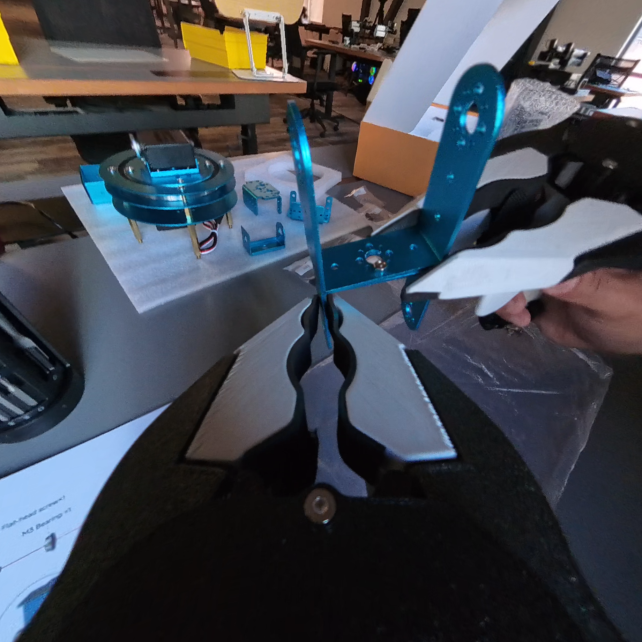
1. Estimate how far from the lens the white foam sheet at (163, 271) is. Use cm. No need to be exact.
29
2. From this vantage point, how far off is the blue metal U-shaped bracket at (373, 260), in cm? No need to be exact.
13
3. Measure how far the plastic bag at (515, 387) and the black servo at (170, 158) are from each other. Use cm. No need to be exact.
37
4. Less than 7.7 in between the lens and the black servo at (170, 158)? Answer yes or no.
No.
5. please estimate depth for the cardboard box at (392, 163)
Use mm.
470
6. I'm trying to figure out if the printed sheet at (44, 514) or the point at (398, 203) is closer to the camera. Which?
printed sheet at (44, 514)
